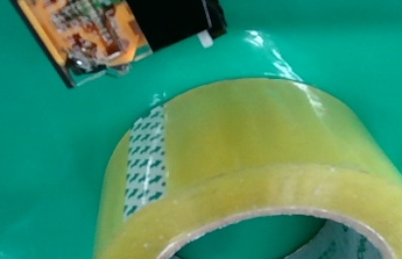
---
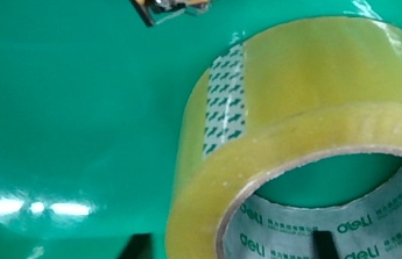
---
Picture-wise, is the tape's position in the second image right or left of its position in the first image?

Right

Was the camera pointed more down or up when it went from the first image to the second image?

Down

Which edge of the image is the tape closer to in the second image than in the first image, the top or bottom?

Top

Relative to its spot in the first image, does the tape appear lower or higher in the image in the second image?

Higher

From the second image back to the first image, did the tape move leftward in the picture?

Yes

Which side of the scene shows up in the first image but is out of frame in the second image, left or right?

Right

